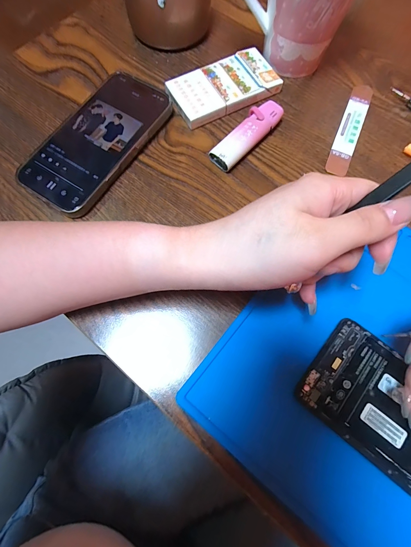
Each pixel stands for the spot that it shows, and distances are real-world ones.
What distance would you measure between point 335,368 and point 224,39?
1.166 ft

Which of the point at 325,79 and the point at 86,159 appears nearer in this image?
the point at 86,159

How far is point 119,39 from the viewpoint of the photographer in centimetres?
29.8

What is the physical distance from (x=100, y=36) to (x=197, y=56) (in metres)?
0.11

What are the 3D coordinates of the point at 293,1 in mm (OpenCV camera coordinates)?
(72, -225, 222)

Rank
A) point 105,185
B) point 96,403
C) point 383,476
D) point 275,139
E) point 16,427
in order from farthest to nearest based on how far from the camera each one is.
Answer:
point 96,403 > point 16,427 > point 275,139 > point 105,185 > point 383,476

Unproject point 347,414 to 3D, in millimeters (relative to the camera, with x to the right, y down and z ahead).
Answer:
(99, 98, 187)

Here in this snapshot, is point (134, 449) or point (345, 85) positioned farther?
point (134, 449)

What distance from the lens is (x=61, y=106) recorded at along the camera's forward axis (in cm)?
27.2

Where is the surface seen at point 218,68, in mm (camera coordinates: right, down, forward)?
(13, -206, 270)

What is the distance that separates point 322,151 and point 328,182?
0.15 metres

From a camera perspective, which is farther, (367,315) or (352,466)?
(367,315)

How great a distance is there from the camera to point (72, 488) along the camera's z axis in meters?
0.33

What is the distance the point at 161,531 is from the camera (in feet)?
1.01

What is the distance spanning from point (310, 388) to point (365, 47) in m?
0.37

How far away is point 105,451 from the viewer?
345 millimetres

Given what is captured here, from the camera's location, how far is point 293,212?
130 millimetres

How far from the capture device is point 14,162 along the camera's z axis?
24.7 centimetres

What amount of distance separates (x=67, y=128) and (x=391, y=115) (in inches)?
12.52

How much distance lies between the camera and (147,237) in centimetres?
14.9

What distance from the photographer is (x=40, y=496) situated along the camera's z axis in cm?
36.0

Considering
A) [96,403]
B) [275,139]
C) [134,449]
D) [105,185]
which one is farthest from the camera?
[96,403]

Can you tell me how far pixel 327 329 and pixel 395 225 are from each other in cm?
9.8
